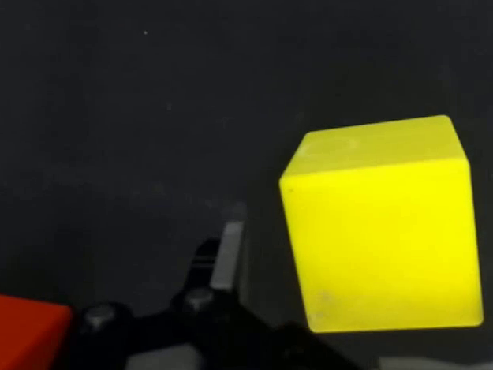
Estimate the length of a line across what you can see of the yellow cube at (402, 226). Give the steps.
Real size ≈ 4.9 cm
Edges: (289, 238), (474, 219)
Size in pixels = √((474 - 289)² + (238 - 219)²) = 186 px
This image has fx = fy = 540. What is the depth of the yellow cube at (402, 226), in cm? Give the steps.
Distance = focal length · real size / size in pixels = 540 · 4.9 / 186 = 14.2 cm
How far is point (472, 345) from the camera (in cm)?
21.0
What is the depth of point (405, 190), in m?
0.140
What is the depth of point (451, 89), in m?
0.178
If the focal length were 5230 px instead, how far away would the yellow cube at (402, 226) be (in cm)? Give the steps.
Distance = focal length · real size / size in pixels = 5230 · 4.9 / 186 = 137.8 cm
